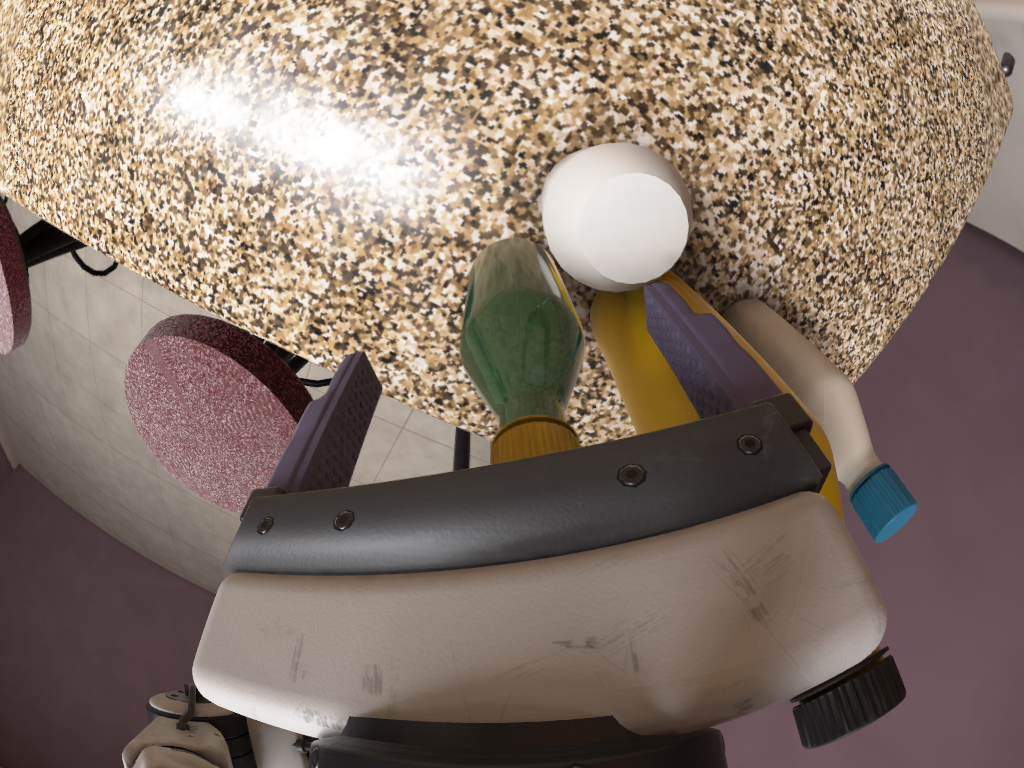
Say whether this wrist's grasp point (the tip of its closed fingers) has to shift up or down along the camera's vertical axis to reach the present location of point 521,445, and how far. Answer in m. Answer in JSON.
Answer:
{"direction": "down", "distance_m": 0.037}

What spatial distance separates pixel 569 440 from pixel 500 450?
2.2 centimetres

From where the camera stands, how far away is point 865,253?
268 millimetres

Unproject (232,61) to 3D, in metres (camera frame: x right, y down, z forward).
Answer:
(-0.202, -0.233, 0.167)

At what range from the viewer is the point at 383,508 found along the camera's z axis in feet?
0.214

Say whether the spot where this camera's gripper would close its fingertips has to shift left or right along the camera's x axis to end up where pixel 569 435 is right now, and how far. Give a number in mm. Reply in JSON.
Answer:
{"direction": "right", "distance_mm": 22}

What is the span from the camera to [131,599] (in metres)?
2.162

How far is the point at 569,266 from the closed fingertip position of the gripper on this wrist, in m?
0.086

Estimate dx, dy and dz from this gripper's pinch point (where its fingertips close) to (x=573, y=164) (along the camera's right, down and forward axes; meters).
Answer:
(0.035, -0.097, 0.033)

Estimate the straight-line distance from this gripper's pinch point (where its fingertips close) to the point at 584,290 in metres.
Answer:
0.163

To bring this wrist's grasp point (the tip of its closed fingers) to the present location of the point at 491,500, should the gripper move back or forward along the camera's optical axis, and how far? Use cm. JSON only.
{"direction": "back", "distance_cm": 9.0}

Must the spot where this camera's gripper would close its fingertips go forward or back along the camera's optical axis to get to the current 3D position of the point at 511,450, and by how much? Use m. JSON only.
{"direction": "back", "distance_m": 0.029}

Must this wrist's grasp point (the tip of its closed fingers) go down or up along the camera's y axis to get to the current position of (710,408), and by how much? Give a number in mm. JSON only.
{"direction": "down", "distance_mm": 24}

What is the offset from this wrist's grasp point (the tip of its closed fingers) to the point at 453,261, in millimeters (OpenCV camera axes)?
(-39, -71, 125)

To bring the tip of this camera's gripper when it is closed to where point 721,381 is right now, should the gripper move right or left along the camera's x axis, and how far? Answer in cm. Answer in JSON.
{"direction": "right", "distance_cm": 5.5}

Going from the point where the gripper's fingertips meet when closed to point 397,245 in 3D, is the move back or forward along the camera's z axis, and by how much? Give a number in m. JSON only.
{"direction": "forward", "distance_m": 0.115}

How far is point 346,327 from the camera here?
0.302 meters

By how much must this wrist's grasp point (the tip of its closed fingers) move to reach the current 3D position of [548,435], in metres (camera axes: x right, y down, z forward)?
(0.014, 0.034, -0.028)

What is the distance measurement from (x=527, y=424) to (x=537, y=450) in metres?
0.012
